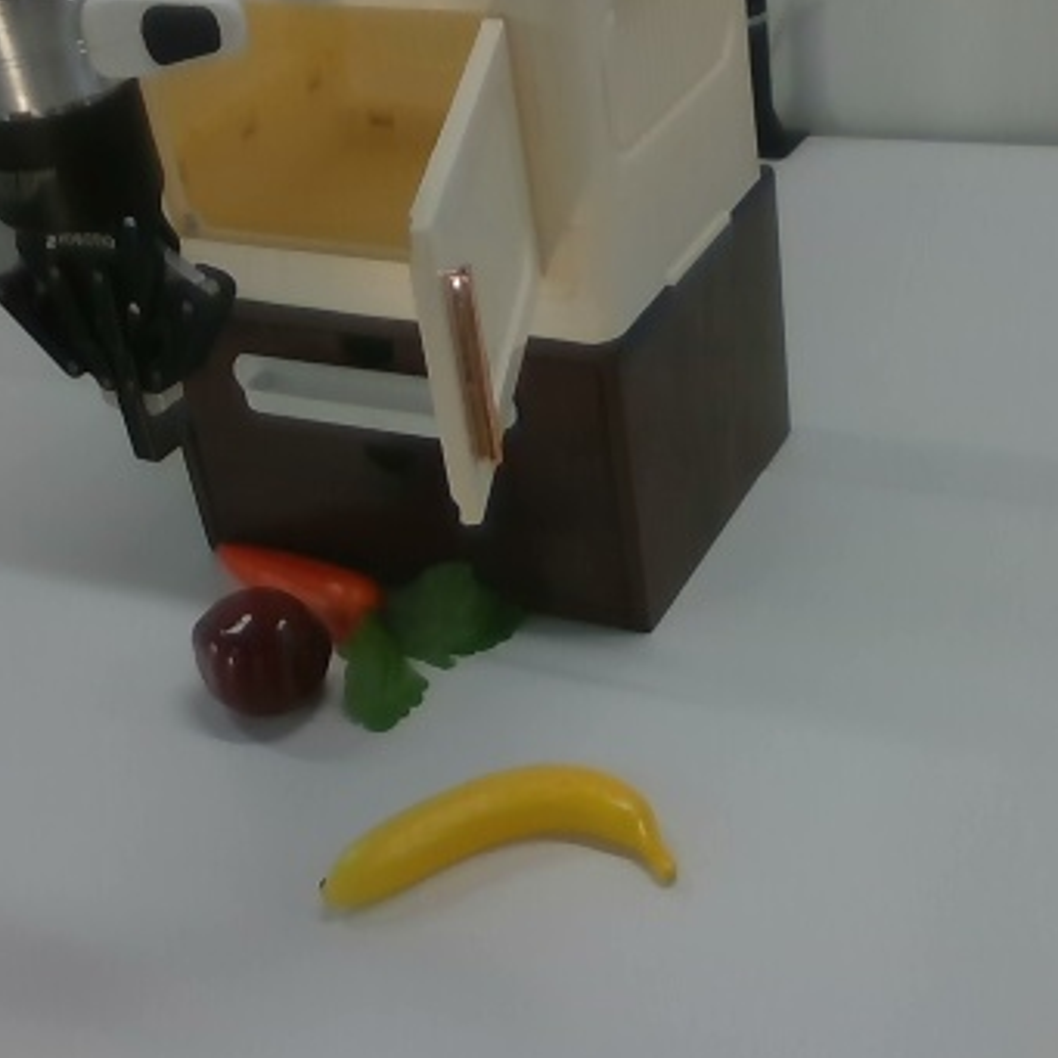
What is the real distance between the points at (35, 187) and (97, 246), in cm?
4.5
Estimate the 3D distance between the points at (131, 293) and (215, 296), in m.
0.040
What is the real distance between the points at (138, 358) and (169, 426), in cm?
4.1
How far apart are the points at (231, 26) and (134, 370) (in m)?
0.166
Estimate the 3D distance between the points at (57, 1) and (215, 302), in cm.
14.5
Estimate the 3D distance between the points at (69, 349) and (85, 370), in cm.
1.2
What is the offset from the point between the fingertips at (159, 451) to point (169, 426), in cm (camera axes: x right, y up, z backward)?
0.8, 1.1, 1.7
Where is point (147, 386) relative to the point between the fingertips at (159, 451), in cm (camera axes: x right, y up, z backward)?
0.1, 2.9, 3.4
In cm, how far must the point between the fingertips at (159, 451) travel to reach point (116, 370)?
4.9
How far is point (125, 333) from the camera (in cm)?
84.9
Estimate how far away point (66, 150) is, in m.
0.791
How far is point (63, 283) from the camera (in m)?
0.845
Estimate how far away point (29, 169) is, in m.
0.794
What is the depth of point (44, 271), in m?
0.847
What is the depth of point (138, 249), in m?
0.824
